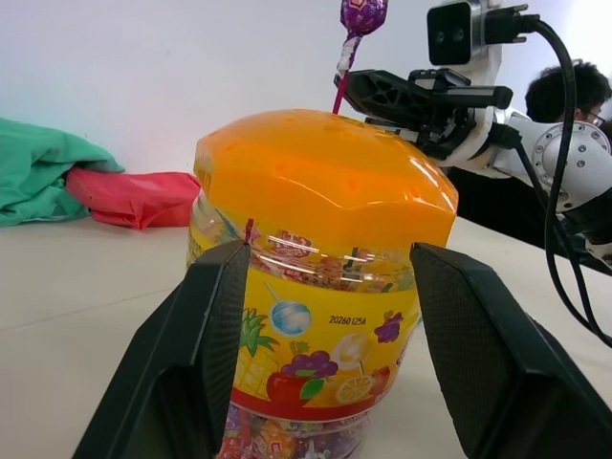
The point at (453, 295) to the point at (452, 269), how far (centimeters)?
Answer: 0.5 centimetres
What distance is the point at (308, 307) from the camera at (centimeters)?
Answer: 16.1 centimetres
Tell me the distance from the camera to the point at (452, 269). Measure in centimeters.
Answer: 7.8 centimetres
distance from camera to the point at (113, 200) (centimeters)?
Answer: 48.8 centimetres
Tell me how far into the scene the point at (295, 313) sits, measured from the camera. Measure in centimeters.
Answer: 16.2 centimetres
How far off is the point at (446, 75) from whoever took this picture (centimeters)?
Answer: 26.3 centimetres
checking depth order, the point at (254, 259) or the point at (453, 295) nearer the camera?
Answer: the point at (453, 295)
